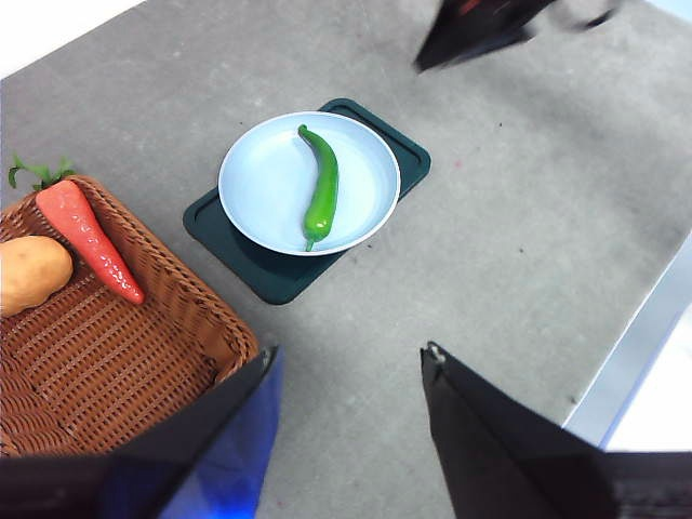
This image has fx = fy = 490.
Question: Q: distance between point (175, 274) and point (563, 181) in meters?
Answer: 0.450 metres

Question: Find the depth of point (473, 163). Measure in meters.
Answer: 0.600 metres

Question: Give me the depth of point (588, 78). Measure in meters.
Answer: 0.678 metres

